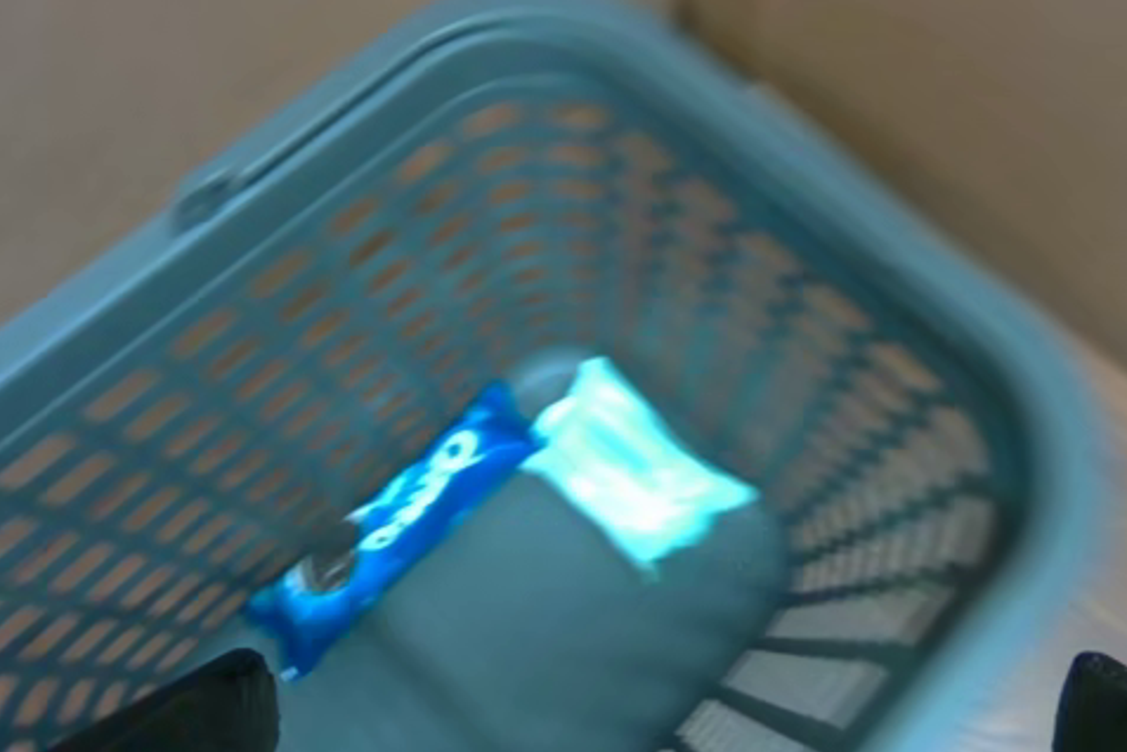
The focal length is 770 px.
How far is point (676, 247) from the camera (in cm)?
35.7
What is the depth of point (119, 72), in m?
0.350
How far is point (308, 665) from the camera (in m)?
0.435
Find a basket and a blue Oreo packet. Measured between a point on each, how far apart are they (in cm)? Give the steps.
Basket: at (528, 197), depth ≈ 38.8 cm
Blue Oreo packet: at (433, 493), depth ≈ 45.4 cm
Difference in the image plane ≈ 16.9 cm
Depth difference = 45.4 - 38.8 = 6.6 cm
Distance = √(difference in the image plane² + depth difference²) = √(16.9² + 6.6²) = 18.1 cm
